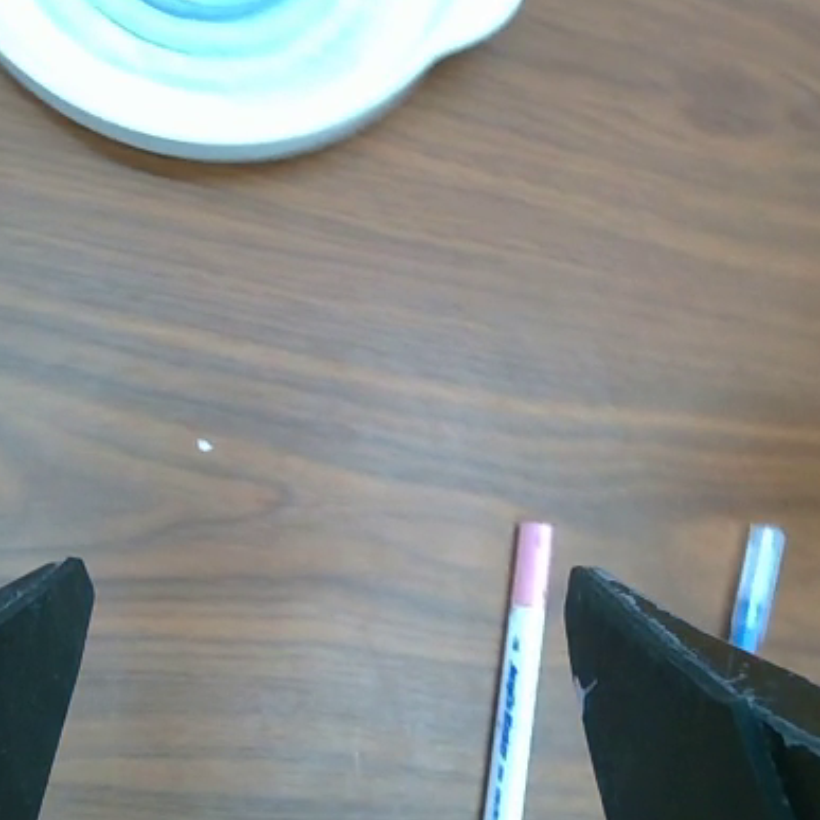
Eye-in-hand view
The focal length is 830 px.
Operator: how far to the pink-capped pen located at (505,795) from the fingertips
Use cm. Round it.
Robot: 18
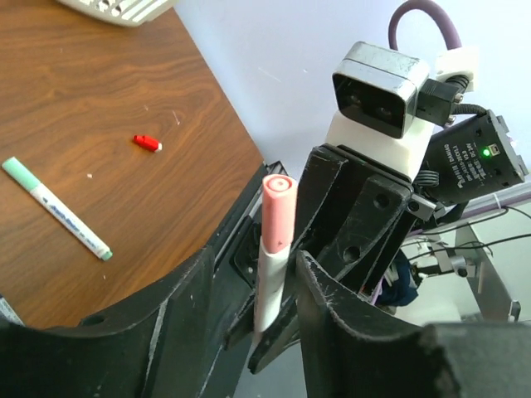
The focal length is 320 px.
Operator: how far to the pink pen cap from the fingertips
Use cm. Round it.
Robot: 4
